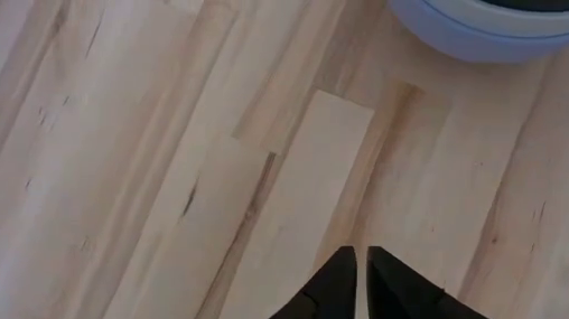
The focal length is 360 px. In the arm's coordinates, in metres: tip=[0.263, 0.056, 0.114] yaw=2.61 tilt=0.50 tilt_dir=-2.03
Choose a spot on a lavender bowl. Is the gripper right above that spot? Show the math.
Lavender bowl: at (473, 45)
Spot straight below the gripper: (358, 262)
Gap right in the picture ≈ 0.058 m
Gap up in the picture ≈ 0.108 m
Picture right, in the arm's axes = (cos(yaw), sin(yaw)) = (cos(2.61), sin(2.61)) = (-0.862, 0.507)
Picture up, in the arm's axes = (-sin(yaw), cos(yaw)) = (-0.507, -0.862)
Move = gap right × picture right + gap up × picture up = 0.058 × (-0.862, 0.507) + 0.108 × (-0.507, -0.862) = (-0.105, -0.064) m
New position = tip + move = (0.263, 0.056) + (-0.105, -0.064) = (0.158, -0.008) m
Length of the move = √((-0.105)² + (-0.064)²) = 0.123 m
Lined up (within 0.02 m)? 0.123 ≥ 0.02, so no
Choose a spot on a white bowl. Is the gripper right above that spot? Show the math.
White bowl: at (498, 20)
Spot straight below the gripper: (358, 262)
Gap right in the picture ≈ 0.062 m
Gap up in the picture ≈ 0.107 m
Picture right, in the arm's axes = (cos(yaw), sin(yaw)) = (cos(2.61), sin(2.61)) = (-0.862, 0.507)
Picture up, in the arm's axes = (-sin(yaw), cos(yaw)) = (-0.507, -0.862)
Move = gap right × picture right + gap up × picture up = 0.062 × (-0.862, 0.507) + 0.107 × (-0.507, -0.862) = (-0.108, -0.061) m
New position = tip + move = (0.263, 0.056) + (-0.108, -0.061) = (0.155, -0.005) m
Length of the move = √((-0.108)² + (-0.061)²) = 0.124 m
Lined up (within 0.02 m)? 0.124 ≥ 0.02, so no
